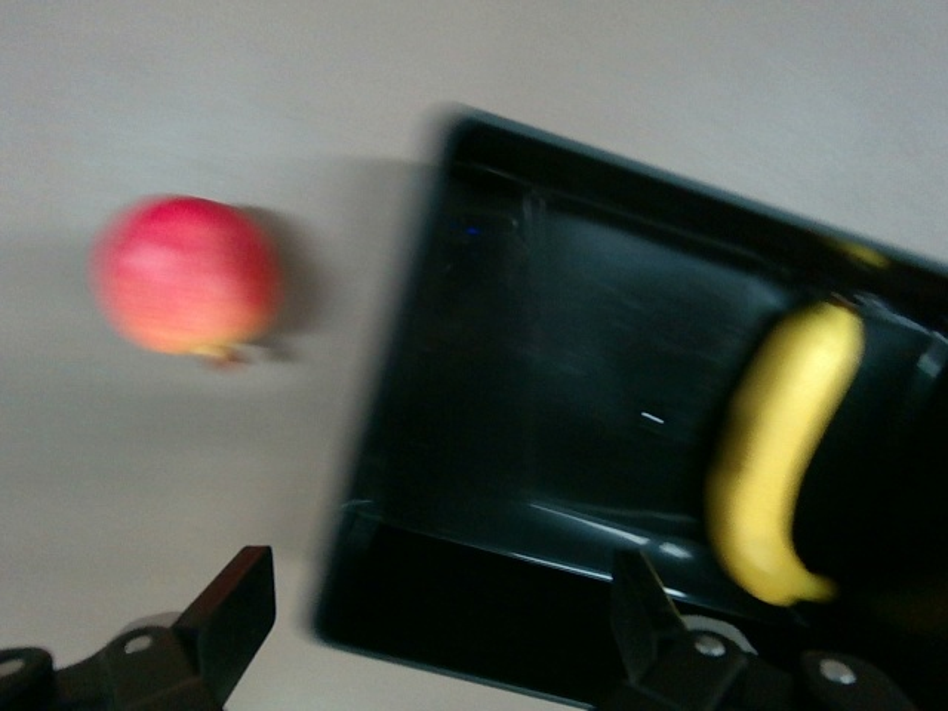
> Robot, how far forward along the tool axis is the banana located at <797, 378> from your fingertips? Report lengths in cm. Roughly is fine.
14 cm
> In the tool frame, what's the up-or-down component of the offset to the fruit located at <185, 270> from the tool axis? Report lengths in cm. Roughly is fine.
Up by 9 cm
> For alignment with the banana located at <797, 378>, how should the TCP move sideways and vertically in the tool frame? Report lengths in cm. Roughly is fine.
Right by 18 cm, up by 4 cm
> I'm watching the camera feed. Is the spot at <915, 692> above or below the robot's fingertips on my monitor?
Below
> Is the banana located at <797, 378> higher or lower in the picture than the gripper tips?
Higher
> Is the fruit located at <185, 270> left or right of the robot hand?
Left
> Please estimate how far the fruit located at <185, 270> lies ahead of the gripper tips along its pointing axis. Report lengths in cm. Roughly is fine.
10 cm
